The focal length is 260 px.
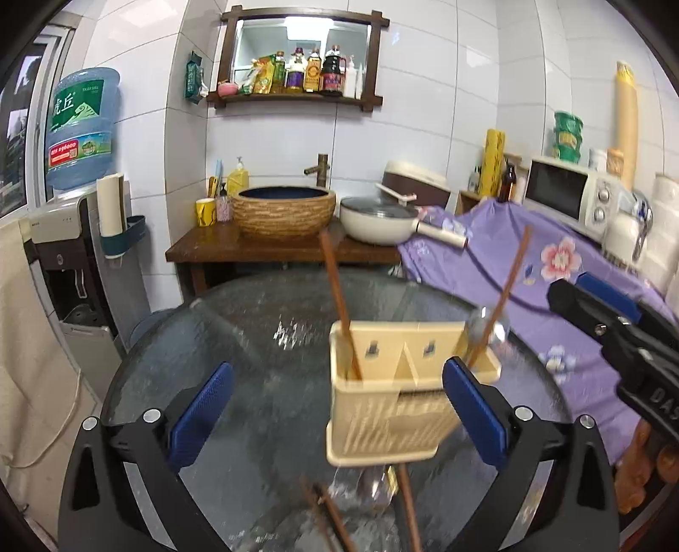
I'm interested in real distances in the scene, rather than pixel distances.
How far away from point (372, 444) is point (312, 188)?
97.7cm

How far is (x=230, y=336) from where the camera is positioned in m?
0.418

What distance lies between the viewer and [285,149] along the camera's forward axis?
3.379 ft

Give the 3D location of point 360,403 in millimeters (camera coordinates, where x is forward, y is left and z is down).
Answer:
(177, -16, 87)

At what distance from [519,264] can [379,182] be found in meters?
1.082

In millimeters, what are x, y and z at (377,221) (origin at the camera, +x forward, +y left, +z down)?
(795, -121, -199)

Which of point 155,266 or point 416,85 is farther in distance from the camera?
point 416,85

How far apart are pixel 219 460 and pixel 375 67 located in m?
1.365

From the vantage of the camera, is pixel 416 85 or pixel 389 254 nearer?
pixel 389 254

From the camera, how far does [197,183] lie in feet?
3.066

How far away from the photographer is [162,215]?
712mm

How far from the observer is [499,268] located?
0.763 m

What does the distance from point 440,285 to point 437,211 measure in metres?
0.320

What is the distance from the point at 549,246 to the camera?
0.675 meters

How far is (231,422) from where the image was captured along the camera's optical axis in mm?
277

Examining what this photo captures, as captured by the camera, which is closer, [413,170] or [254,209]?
[254,209]

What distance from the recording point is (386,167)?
1023 millimetres

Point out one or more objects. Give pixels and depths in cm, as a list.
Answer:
- spoon (494, 327): 20.4 cm
- utensil holder (382, 408): 18.2 cm
